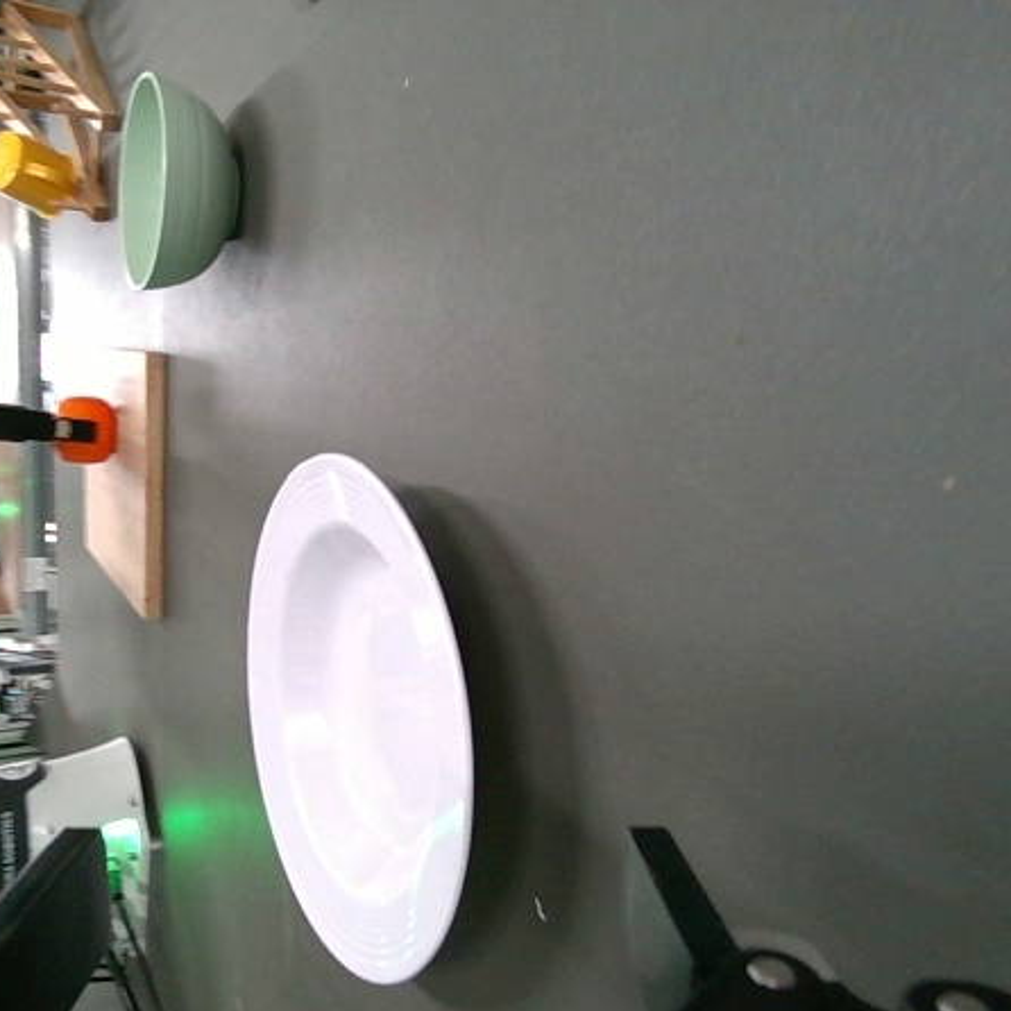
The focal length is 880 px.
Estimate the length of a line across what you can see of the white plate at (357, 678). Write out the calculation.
Physical size ≈ 21.0 cm
Edge pixels: (333, 453), (386, 983)
Size in pixels = √((386 − 333)² + (983 − 453)²) = 533 px
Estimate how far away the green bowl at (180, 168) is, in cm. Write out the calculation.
Physical size ≈ 11.6 cm
Edge pixels: (179, 85), (179, 282)
Size in pixels = 282 − 85 = 197 px
Depth = focal length × physical size ÷ size in pixels = 880 × 11.6 ÷ 197 = 51.8 cm
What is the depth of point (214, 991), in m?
0.689
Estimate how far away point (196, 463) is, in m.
0.674
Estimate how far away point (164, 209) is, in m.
0.520
